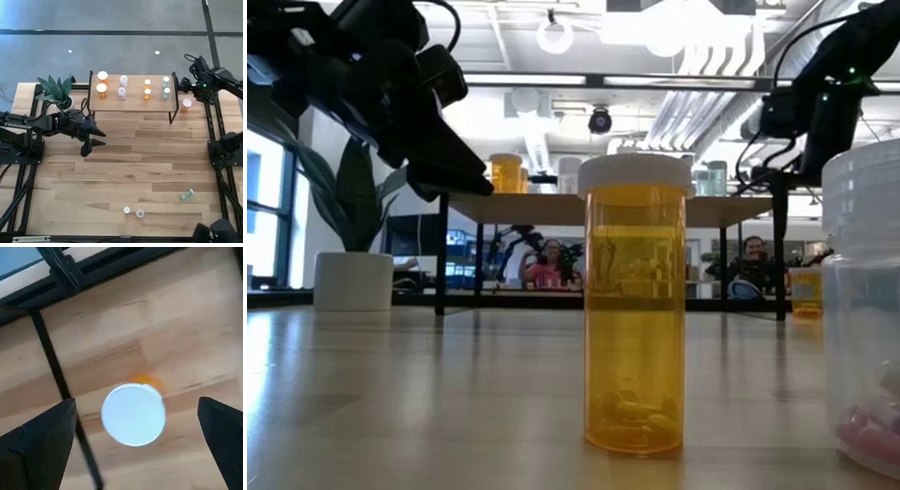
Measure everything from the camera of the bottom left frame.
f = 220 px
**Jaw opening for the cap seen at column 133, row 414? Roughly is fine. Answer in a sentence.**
The physical width of the cap seen at column 133, row 414 comes out to 46 millimetres.

